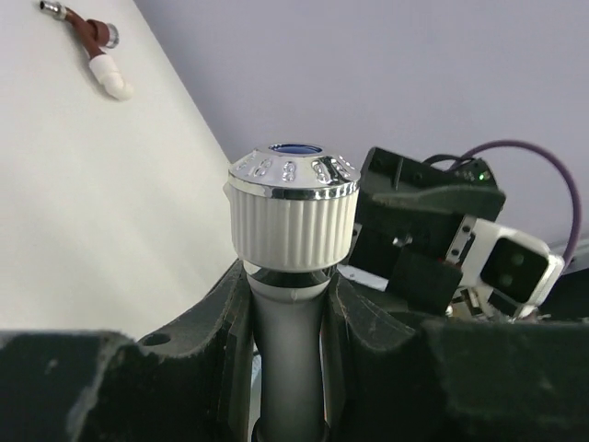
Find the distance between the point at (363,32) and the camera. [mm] Somewhere near 704 millimeters.
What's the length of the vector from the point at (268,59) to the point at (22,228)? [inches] They're about 22.6 inches apart.
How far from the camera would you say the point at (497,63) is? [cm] The camera is 66.6 centimeters from the point at (497,63).
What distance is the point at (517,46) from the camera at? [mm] About 648 millimeters.
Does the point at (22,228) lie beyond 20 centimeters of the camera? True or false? True.
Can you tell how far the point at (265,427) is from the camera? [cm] It's about 11.1 centimeters away.
